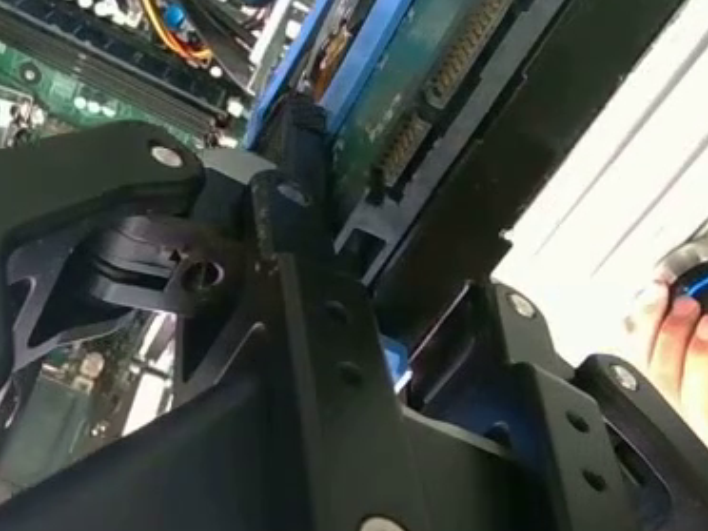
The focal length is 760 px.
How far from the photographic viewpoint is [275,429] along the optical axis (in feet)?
0.249

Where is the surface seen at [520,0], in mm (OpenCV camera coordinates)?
(23, -37, 105)

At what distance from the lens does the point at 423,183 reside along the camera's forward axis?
0.119 m

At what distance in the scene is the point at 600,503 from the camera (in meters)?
0.082

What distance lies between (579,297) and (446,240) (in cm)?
40.1

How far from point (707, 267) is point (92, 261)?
1.431 feet

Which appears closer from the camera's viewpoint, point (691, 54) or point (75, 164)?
point (75, 164)

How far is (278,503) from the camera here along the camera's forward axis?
69 millimetres

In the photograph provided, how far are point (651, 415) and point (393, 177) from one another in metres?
0.052

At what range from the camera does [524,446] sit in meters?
0.093

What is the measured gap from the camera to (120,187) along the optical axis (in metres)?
0.096

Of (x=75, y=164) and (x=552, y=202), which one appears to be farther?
(x=552, y=202)

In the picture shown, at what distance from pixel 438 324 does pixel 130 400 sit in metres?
0.405

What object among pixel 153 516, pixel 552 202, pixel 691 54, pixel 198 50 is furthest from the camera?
pixel 552 202

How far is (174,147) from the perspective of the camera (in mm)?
112

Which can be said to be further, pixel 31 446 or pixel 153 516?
pixel 31 446

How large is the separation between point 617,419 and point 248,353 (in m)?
0.057

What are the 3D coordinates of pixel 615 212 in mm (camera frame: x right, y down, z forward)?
(158, -33, 466)

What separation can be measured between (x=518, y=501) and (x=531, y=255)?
40.9 centimetres

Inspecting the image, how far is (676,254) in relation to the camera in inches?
18.78

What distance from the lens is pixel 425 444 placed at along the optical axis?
0.087 metres

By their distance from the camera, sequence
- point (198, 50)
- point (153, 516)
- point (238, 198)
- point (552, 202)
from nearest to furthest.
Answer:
point (153, 516) → point (238, 198) → point (198, 50) → point (552, 202)

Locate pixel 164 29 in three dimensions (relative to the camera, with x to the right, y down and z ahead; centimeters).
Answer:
(-8.8, -11.0, 34.1)
